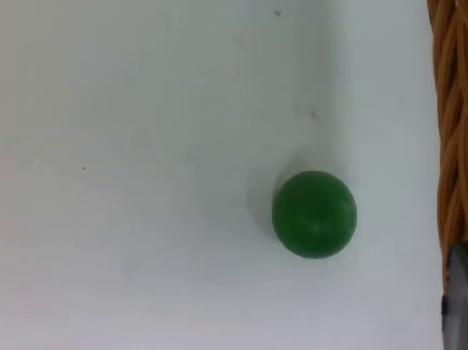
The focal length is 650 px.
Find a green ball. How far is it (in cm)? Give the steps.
Location: (314, 212)
Edge pixels: (314, 171), (314, 258)
Size in the image = 258 - 171 = 87 px
Real size ~ 4.4 cm
Distance from the camera = focal length * real size / size in the image = 650 * 4.4 / 87 = 32.9 cm
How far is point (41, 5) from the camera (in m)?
0.308
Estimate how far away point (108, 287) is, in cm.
30.4
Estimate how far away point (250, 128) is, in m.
0.346
